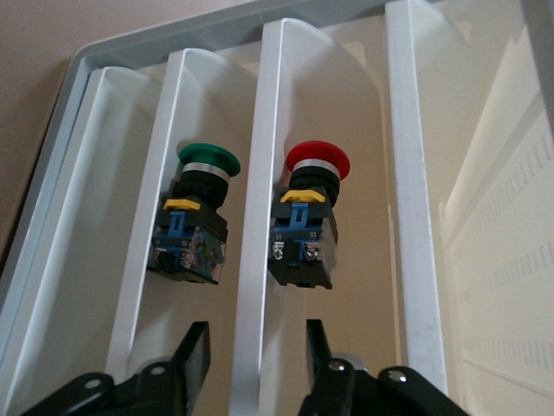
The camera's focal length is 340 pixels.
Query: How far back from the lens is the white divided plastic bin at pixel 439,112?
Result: 24.4 centimeters.
